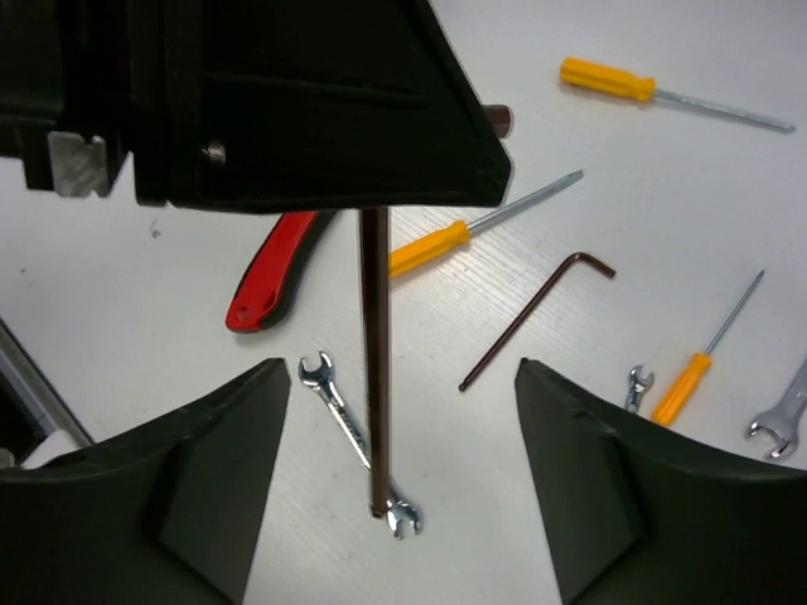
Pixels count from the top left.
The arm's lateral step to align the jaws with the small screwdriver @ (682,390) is 6.5 in right.
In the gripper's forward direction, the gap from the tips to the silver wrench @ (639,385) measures 3.1 in.
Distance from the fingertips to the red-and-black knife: 8.7 in.
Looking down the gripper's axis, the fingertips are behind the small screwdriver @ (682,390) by 2.7 in.
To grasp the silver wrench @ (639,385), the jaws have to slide right.
